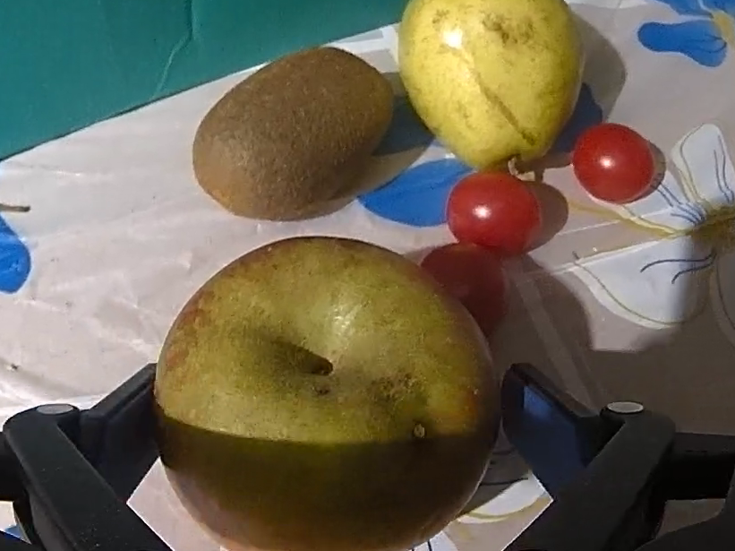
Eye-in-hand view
> Which way do you tap the yellow-green apple, right or left in this view, to close the gap between it and the yellow pear-shaped fruit at (x=490, y=54)?
right
> Scanning the image from left to right, is the yellow pear-shaped fruit at (x=490, y=54) passed before the fuzzy brown kiwi?
no
> Is it true that the fuzzy brown kiwi is closer to the camera than the yellow-green apple?
no
> Scrolling through this picture from its lower end, which of the yellow-green apple or the yellow pear-shaped fruit at (x=490, y=54) do you come across first?
the yellow-green apple
> A robot must accept the correct claim about distance to the camera. Which does it accept: the yellow-green apple is nearer or the yellow pear-shaped fruit at (x=490, y=54) is nearer?
the yellow-green apple is nearer
